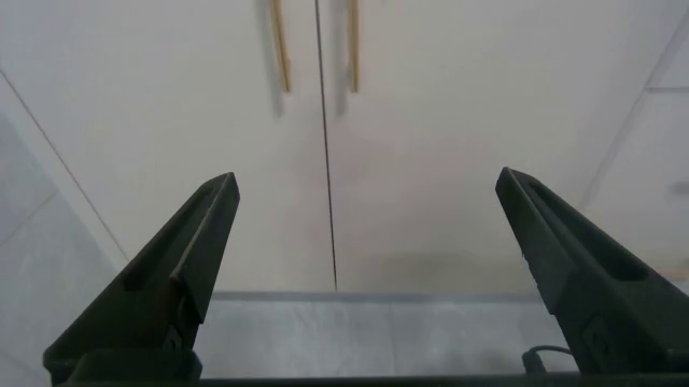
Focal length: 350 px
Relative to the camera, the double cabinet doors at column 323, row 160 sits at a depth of twenty inches.
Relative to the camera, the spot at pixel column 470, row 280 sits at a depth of twenty-eight inches.
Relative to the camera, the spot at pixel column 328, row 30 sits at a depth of fifteen inches.
